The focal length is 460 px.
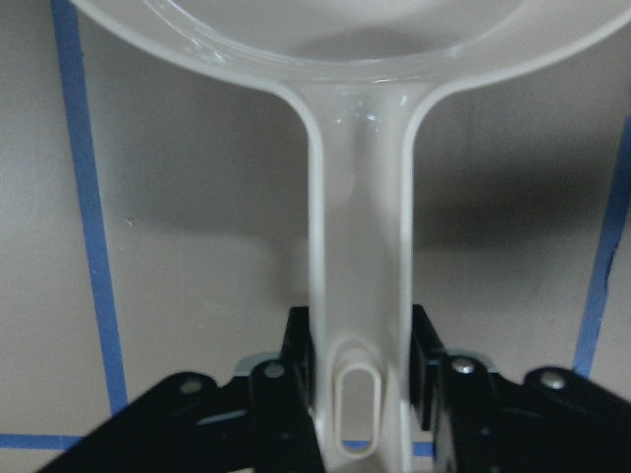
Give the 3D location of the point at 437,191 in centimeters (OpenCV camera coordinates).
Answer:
(5.3, -2.0, 20.5)

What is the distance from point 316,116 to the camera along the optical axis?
14.6 centimetres

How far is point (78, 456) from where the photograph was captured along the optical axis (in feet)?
0.271

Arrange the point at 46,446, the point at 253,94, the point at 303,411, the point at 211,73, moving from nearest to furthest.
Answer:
the point at 303,411
the point at 211,73
the point at 253,94
the point at 46,446

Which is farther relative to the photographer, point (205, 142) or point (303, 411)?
point (205, 142)

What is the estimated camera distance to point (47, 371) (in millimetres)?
225

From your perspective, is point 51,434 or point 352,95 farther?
point 51,434

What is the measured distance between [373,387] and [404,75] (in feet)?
0.360

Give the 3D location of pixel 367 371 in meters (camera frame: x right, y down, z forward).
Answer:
(0.016, 0.046, 0.155)

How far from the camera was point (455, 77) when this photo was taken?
0.145m

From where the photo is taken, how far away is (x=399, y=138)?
147 mm

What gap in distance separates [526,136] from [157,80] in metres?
0.162

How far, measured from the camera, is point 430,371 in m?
0.118

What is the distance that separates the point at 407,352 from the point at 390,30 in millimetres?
115

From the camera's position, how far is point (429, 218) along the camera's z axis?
20.7 centimetres

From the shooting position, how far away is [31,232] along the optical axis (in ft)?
0.688

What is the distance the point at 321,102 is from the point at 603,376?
0.195 m

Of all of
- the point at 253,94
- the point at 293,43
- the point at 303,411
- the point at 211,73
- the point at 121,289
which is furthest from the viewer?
the point at 121,289

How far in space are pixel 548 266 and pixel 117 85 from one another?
0.209m

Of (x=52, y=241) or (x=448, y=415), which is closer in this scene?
(x=448, y=415)

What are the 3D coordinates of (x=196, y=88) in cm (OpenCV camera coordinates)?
(-5.3, -6.3, 19.5)

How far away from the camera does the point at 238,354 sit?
22.2 cm
